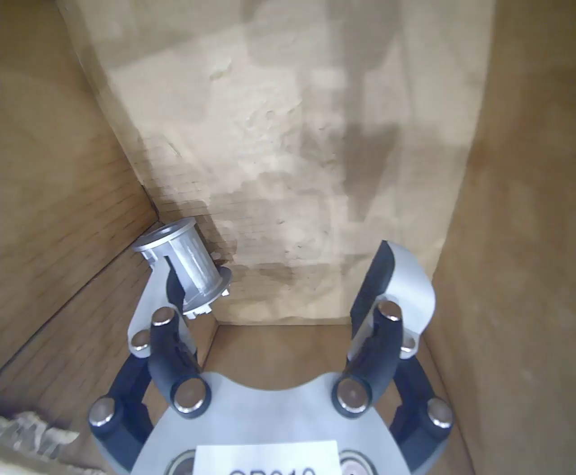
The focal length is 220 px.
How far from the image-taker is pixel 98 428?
0.065 m
